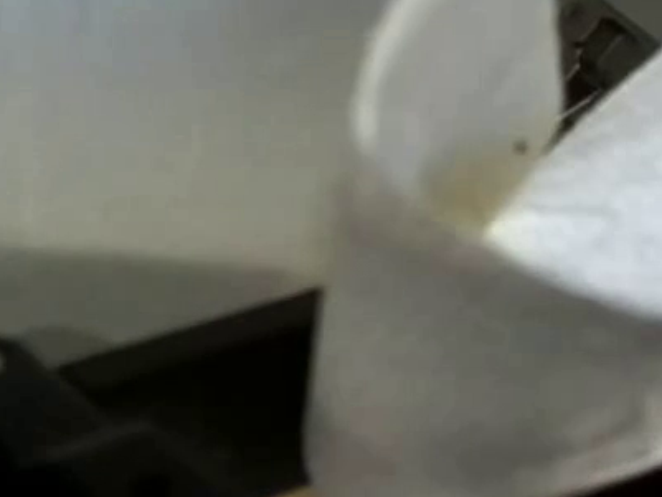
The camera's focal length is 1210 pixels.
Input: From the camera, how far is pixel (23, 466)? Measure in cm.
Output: 10.0 cm
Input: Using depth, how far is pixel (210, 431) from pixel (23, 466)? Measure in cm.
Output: 2.7 cm
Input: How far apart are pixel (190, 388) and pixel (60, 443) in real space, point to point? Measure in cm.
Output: 2.0 cm
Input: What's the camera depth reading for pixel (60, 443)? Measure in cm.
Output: 10.4 cm
